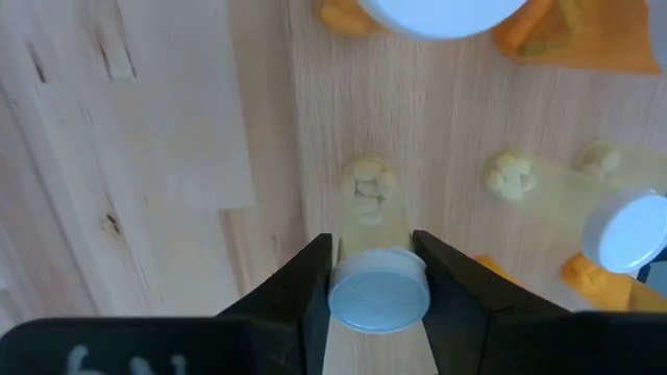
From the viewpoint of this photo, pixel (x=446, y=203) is 16 centimeters away.
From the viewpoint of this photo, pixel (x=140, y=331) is 4 centimeters away.
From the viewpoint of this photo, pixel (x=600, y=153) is 16 centimeters away.
